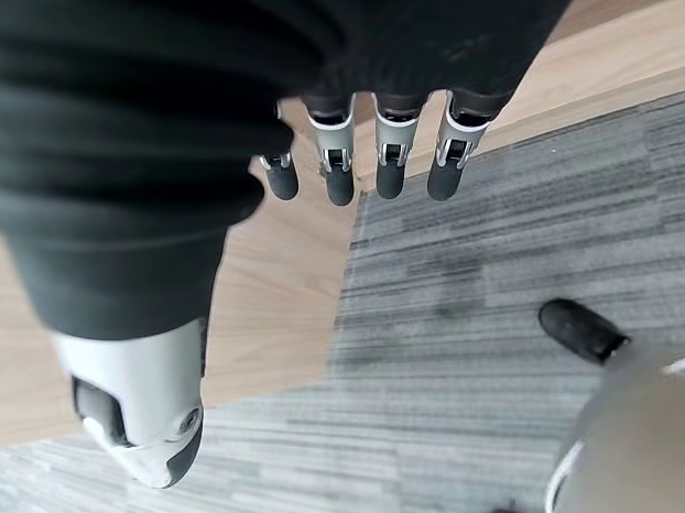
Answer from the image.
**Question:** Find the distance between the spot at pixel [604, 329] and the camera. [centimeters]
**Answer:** 51.2 centimeters

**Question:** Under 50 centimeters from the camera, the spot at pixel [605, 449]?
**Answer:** Yes

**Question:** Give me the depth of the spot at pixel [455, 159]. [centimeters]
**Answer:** 15.6 centimeters

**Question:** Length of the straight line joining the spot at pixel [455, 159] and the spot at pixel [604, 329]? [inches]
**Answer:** 19.8 inches

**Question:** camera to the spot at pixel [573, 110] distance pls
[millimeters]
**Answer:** 572 millimeters

